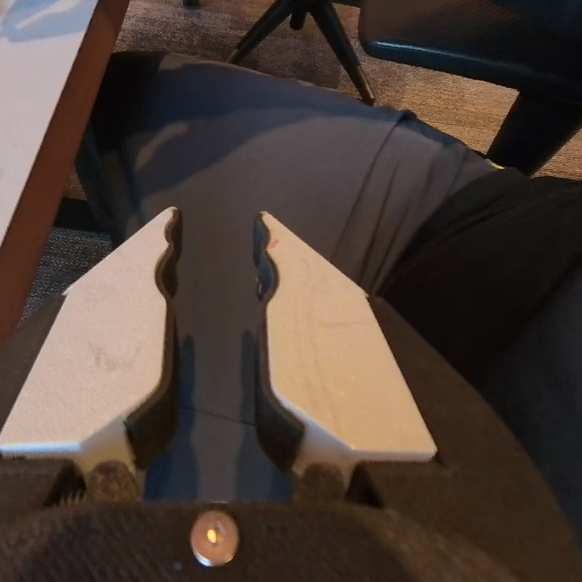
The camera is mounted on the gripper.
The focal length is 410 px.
- Find the depth of the surface at 336,388. (in centimeters) Reply in plain English.
- The camera sees the surface at 336,388 at a depth of 7.8 cm.
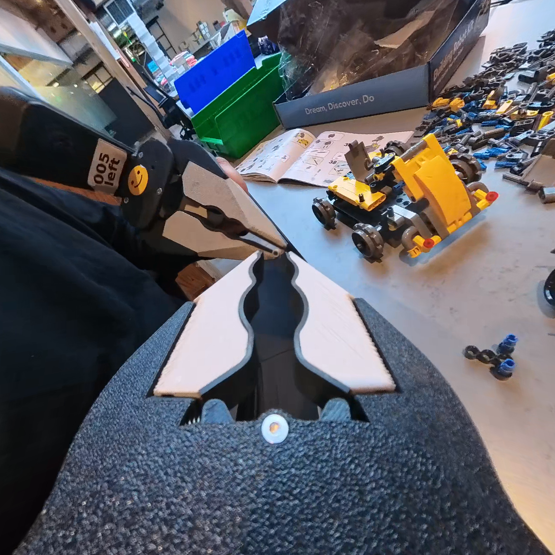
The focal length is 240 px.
- Find the depth of the dark box located at 376,89. (in centimeters) Reply in plain English.
- The camera sees the dark box located at 376,89 at a depth of 38.2 cm.
